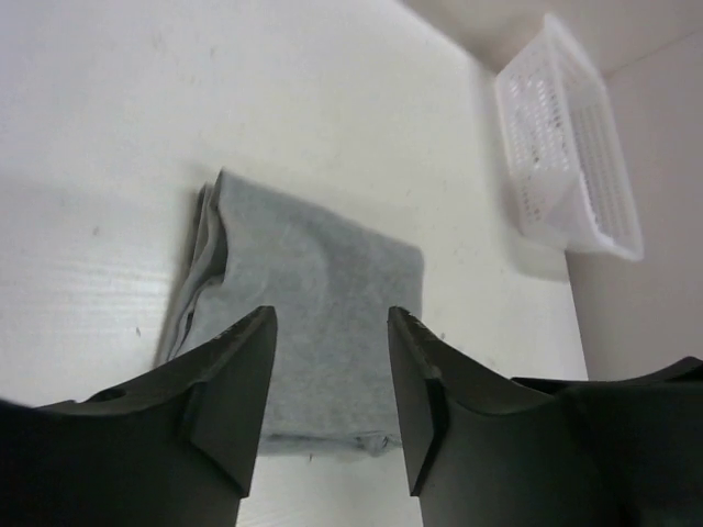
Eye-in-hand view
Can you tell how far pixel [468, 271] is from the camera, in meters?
0.513
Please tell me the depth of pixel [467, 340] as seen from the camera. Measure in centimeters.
48.1
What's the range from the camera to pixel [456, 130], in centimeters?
56.8
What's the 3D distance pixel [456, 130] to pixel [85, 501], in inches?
23.2
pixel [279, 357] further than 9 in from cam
Yes
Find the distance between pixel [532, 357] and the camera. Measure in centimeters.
57.3
